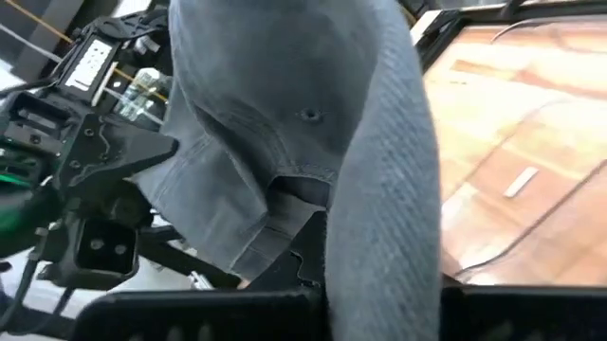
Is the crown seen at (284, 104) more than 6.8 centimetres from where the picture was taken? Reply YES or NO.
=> YES
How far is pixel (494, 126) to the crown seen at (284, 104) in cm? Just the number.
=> 37.2
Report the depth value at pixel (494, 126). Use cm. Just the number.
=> 40.6
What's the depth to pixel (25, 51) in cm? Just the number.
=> 254.3
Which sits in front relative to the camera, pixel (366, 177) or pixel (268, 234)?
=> pixel (366, 177)
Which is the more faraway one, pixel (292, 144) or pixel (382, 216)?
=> pixel (292, 144)
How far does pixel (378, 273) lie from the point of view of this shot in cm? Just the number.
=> 5.5
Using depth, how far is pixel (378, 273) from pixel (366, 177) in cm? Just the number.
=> 1.9
